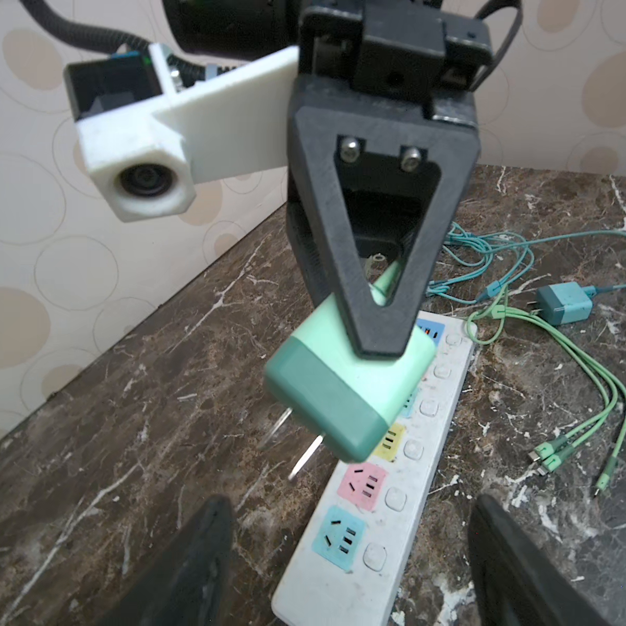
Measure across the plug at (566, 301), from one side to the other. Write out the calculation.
Physical size ≈ 4.3 cm
Edge pixels: (564, 283), (570, 322)
Size in the image = sqrt((570 - 564)^2 + (322 - 283)^2) = 39 px
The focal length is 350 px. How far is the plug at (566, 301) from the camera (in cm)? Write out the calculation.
Distance = focal length * physical size / size in the image = 350 * 4.3 / 39 = 38.6 cm
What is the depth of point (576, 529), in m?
0.274
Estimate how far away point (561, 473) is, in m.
0.301
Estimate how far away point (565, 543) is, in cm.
26.9
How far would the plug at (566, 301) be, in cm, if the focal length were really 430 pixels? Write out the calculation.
Distance = focal length * physical size / size in the image = 430 * 4.3 / 39 = 47.4 cm
